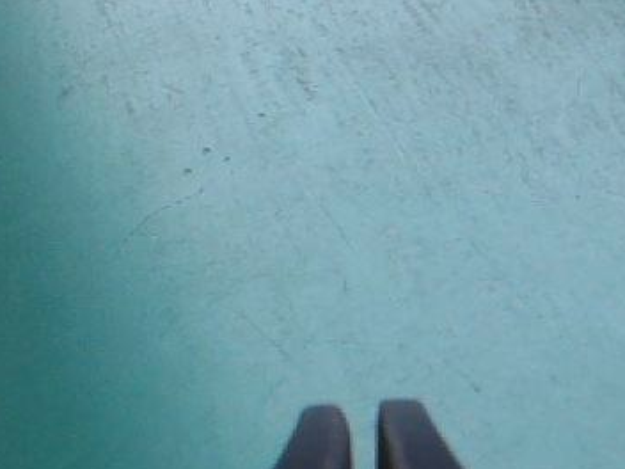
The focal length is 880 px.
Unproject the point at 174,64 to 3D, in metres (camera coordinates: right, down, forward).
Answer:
(-0.063, -0.079, 0.411)

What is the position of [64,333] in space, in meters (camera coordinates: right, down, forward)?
(-0.088, 0.035, 0.320)

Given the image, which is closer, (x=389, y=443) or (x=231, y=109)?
(x=389, y=443)

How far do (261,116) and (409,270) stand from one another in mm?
105

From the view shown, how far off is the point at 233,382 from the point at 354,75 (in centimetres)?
16.2

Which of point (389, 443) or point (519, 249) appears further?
point (519, 249)

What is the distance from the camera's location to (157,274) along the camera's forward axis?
33.4cm

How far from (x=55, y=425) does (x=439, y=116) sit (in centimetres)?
19.7

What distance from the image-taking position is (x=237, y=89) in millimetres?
397

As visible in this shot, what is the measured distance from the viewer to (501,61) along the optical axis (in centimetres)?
39.5

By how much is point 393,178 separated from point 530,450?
126mm

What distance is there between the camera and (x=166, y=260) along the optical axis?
33.8 cm

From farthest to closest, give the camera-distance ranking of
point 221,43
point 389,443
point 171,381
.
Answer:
point 221,43 > point 171,381 > point 389,443

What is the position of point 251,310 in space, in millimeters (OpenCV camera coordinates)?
(-22, 27, 320)

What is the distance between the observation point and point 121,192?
36.2 centimetres

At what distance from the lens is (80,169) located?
372 mm

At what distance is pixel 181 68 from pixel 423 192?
0.134 meters

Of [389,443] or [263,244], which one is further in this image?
[263,244]

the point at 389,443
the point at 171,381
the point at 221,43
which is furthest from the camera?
the point at 221,43

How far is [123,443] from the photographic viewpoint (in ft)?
0.955

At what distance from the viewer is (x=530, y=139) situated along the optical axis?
0.362 metres

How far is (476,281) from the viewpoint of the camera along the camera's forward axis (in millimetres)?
319

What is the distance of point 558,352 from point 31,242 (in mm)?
204
